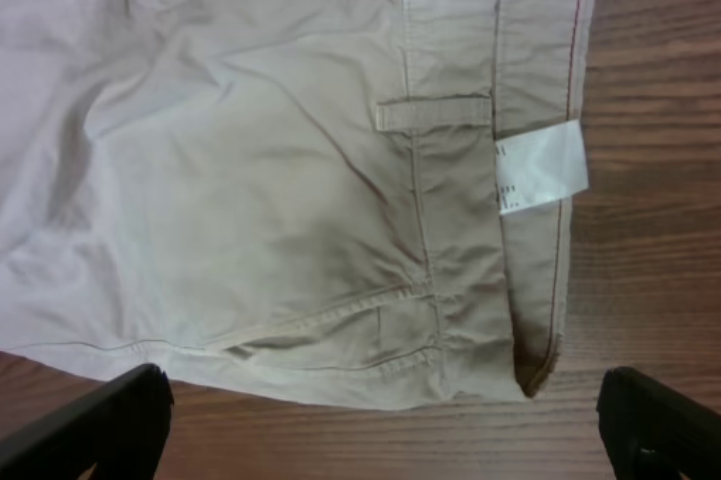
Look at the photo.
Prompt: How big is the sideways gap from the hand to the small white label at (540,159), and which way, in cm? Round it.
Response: 8 to the right

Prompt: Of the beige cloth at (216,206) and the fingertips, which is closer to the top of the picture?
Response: the beige cloth at (216,206)

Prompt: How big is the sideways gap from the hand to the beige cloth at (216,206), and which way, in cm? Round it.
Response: 10 to the left

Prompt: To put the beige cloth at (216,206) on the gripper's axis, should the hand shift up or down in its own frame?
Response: down

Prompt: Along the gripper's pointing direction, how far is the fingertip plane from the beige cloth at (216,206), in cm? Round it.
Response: 18

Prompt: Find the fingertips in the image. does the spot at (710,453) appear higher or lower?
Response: lower

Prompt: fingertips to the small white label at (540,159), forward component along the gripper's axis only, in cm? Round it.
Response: 15

